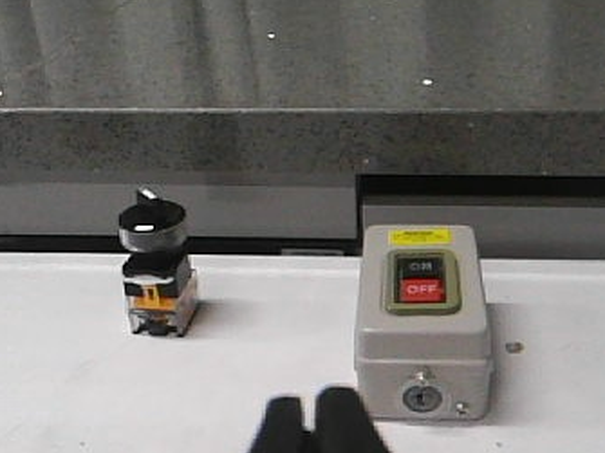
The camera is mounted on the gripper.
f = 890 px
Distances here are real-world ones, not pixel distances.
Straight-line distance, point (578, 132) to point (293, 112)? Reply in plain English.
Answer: I get 16 centimeters.
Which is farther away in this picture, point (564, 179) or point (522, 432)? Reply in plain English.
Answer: Point (564, 179).
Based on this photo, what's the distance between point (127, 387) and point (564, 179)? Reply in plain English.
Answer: My estimate is 27 centimeters.
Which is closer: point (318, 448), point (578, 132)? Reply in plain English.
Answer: It looks like point (318, 448) is nearer.
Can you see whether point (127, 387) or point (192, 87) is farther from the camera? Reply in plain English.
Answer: That's point (192, 87).
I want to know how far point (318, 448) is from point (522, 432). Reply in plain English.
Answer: Around 32 centimeters.
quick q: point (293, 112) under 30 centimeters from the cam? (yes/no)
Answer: No.
